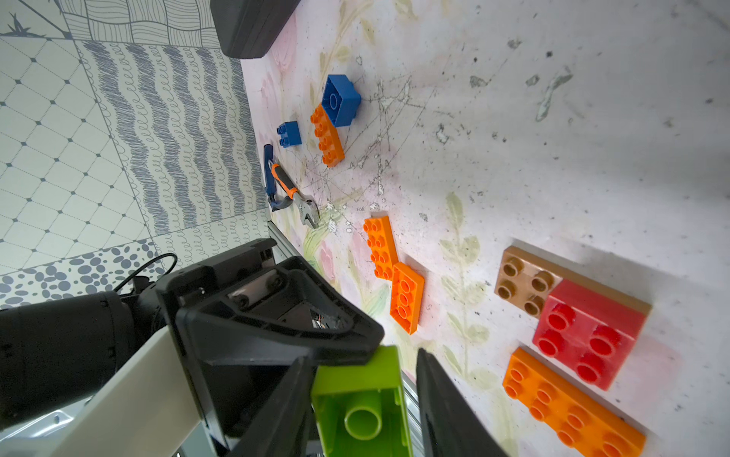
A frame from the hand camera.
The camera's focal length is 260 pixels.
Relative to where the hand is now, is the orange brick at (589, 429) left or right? Right
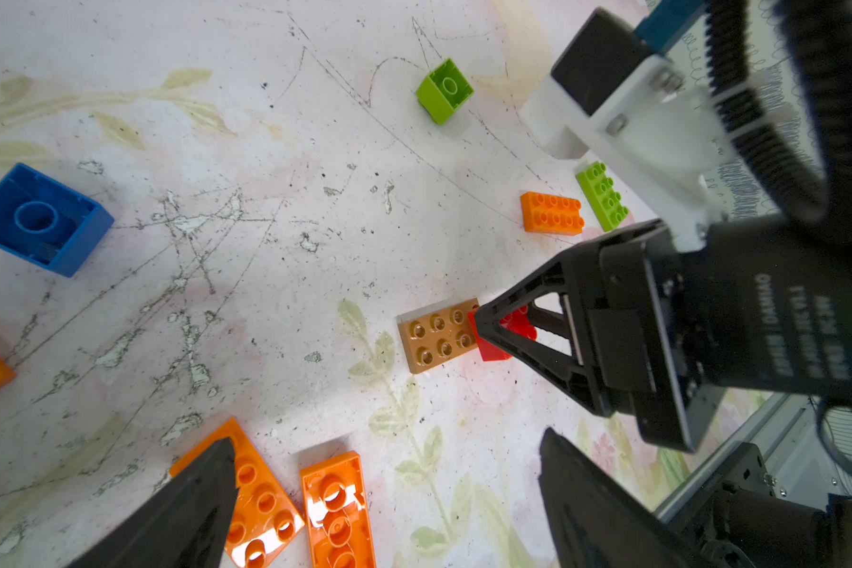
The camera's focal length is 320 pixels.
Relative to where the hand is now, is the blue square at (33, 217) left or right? Left
